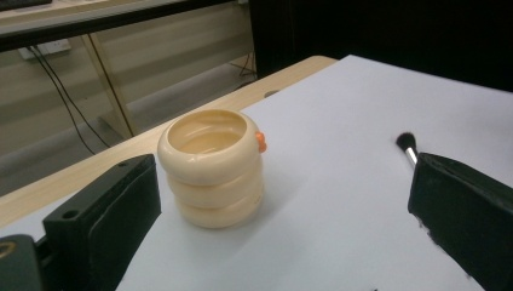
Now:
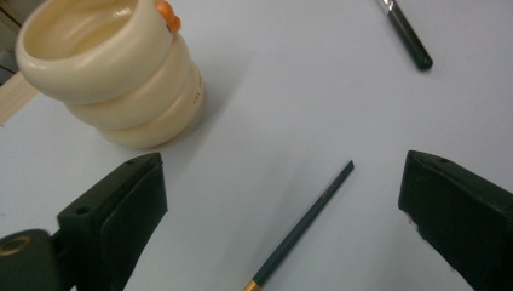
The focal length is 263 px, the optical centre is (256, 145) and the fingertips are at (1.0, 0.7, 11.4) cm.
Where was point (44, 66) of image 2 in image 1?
[171, 151]
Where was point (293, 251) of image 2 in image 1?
out of view
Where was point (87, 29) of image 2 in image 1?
[199, 133]
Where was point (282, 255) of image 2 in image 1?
out of view
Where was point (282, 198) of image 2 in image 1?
out of view
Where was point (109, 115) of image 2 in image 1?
[198, 196]
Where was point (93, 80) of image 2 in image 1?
[201, 170]
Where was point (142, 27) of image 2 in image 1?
[244, 145]
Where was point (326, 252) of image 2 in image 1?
out of view
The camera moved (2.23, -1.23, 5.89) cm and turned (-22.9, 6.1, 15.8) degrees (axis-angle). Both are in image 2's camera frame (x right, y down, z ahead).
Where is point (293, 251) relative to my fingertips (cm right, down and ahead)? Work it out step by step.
Same point in image 1: out of view, so can't triangulate
Estimated depth ≈ 17.8 cm
Right of the camera = (x - centre x) * depth / focal length = (293 - 256) * 17.8 / 263 = 2.5 cm
Down from the camera = (y - centre y) * depth / focal length = (251 - 145) * 17.8 / 263 = 7.2 cm
From the fingertips = (right, down, depth) - fingertips = (2.5, 7.2, 17.8) - (1.0, 0.7, 11.4) = (1.5, 6.5, 6.4) cm
If I closed now, would that point be between the fingertips? no
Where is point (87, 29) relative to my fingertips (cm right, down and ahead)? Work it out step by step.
Same point in image 1: (199, 133)
Lens distortion: small
Corrected for the turn = (199, 133) rotated by (22.9, -6.1, -15.8) degrees = (145, 42)
Disparity in x = 145 - 87 = 58 px
Pixels from centre = 145 - 256 = -111 px
Depth = (focal length * move right - pixels from centre * move ahead) / disparity = (263 * 2.23 - (-111) * 5.89) / 58 = (586.49 - (-653.79)) / 58 = 1240.28 / 58 = 21.4 cm
Right of the camera ≈ -13.9 cm
Down from the camera ≈ -9.5 cm
From the fingertips = (right, down, depth) - fingertips = (-13.9, -9.5, 21.4) - (1.0, 0.7, 11.4) = (-14.9, -10.2, 10.0) cm
If I closed now, would that point be between the fingertips? no
